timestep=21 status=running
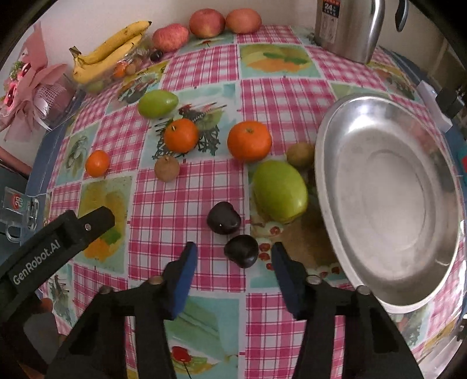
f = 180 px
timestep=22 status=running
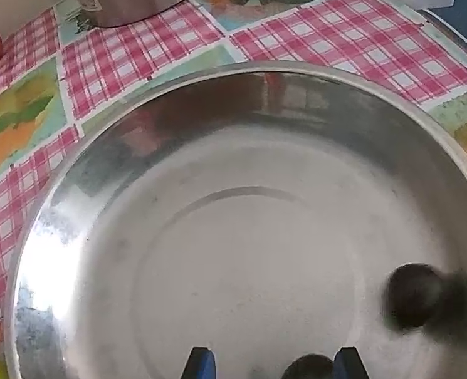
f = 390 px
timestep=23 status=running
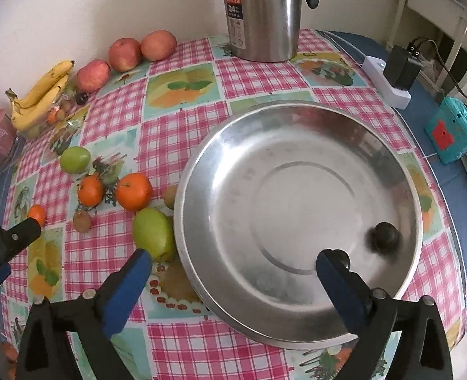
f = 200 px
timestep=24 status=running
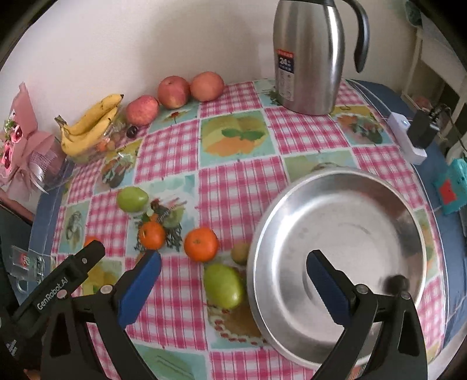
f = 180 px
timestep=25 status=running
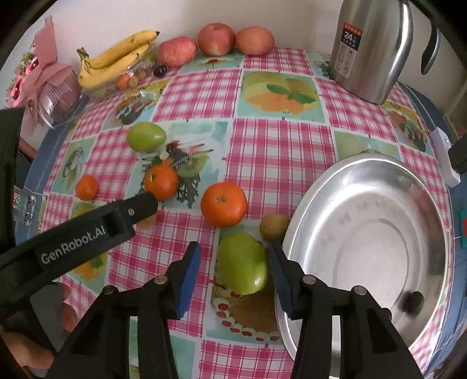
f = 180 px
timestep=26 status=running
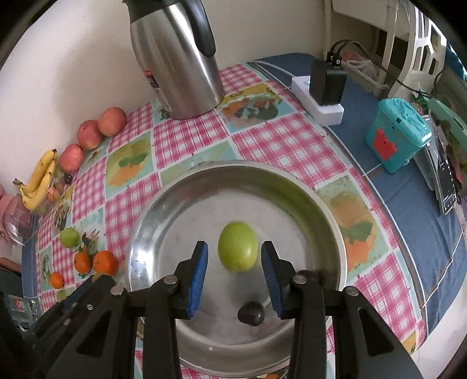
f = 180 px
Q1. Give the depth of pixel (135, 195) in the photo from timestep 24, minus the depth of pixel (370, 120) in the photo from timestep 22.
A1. 0.049 m.

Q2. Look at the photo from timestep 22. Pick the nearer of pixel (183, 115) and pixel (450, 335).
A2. Pixel (450, 335).

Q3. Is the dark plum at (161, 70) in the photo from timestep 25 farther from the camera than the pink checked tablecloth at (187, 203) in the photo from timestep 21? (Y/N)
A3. Y.

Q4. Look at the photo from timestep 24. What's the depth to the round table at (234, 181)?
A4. Approximately 0.242 m.

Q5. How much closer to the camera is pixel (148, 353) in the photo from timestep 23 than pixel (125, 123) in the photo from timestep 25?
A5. 0.098 m.

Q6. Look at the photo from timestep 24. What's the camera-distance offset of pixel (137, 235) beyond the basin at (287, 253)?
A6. Approximately 0.044 m.

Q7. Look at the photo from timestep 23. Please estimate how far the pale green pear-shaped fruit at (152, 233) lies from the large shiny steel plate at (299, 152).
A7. Approximately 0.167 m.

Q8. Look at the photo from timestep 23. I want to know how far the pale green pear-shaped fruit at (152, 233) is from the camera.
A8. Approximately 0.153 m.

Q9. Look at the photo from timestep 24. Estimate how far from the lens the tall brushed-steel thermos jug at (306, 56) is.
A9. Approximately 0.183 m.

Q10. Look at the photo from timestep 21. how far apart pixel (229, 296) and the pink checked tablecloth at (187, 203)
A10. Approximately 0.093 m.

